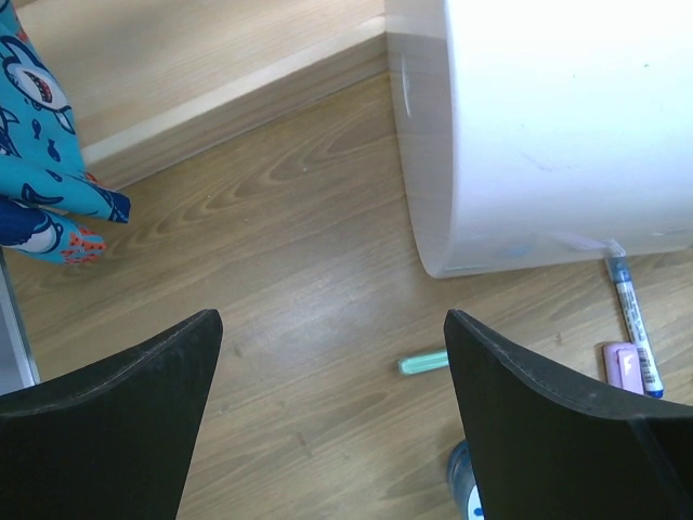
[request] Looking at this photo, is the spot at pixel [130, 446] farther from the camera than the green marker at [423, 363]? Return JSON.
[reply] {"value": false}
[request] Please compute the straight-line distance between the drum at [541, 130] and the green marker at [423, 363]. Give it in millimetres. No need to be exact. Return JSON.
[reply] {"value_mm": 223}
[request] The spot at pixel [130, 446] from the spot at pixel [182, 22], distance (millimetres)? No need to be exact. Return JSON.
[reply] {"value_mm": 435}
